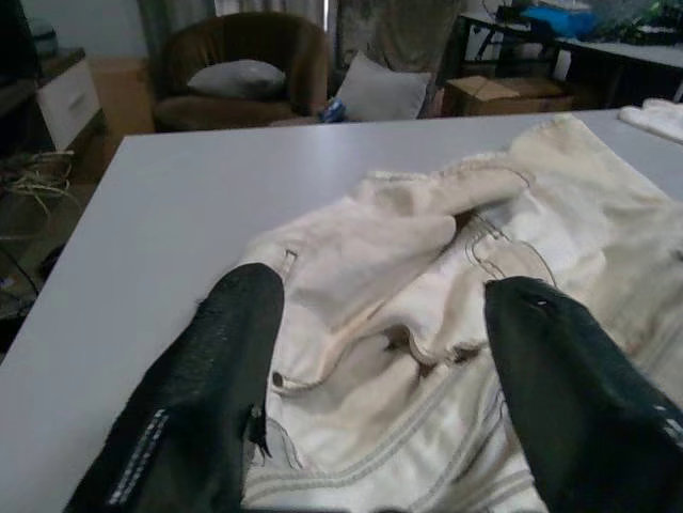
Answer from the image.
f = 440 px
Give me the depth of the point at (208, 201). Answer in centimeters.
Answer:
Somewhere near 46.5 centimeters.
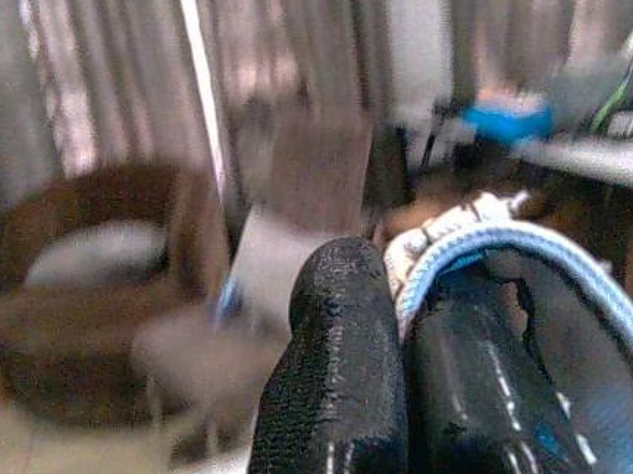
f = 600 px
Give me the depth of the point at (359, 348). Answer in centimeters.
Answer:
Somewhere near 6.6 centimeters.
